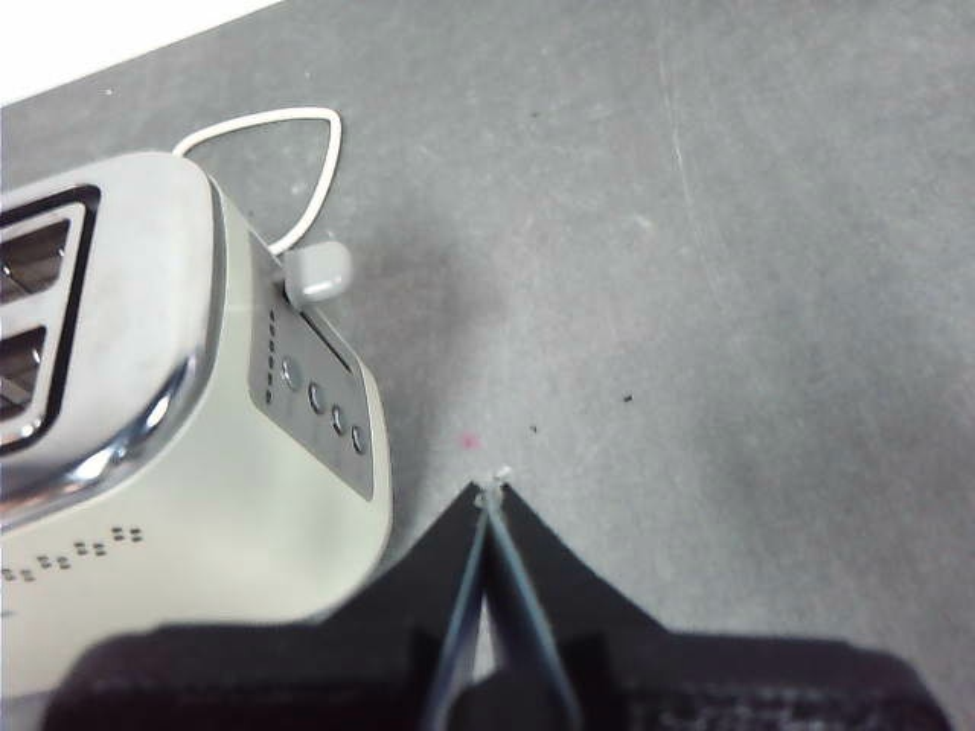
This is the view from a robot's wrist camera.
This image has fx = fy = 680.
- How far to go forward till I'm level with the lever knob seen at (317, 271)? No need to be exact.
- Approx. 16 centimeters
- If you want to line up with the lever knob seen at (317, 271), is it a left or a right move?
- Left
